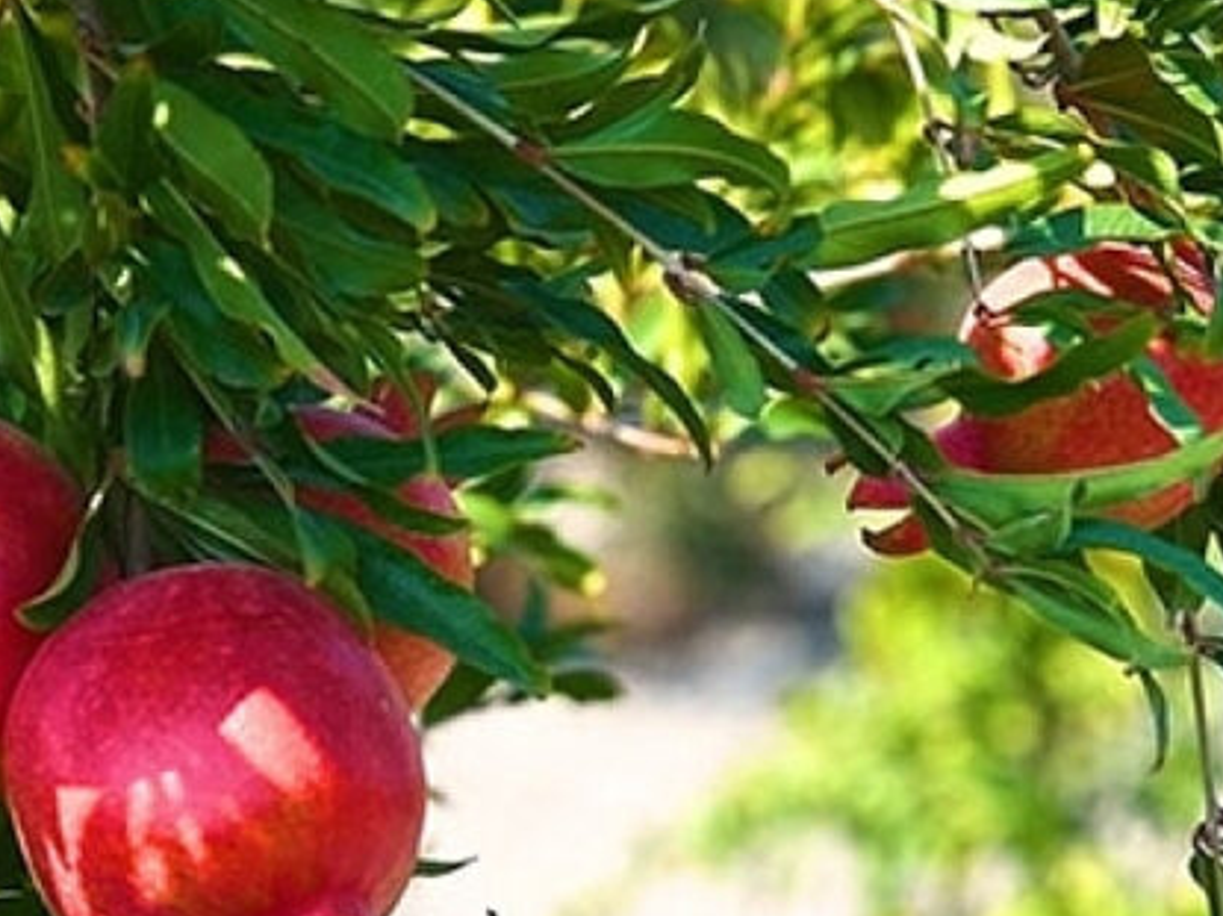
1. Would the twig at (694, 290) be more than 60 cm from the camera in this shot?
yes
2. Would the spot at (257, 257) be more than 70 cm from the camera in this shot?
yes
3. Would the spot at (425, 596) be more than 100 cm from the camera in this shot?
yes
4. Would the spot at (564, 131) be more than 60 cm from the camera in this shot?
yes
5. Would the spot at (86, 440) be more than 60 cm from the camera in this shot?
yes
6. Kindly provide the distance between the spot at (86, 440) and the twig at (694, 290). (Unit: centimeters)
about 13.6 cm
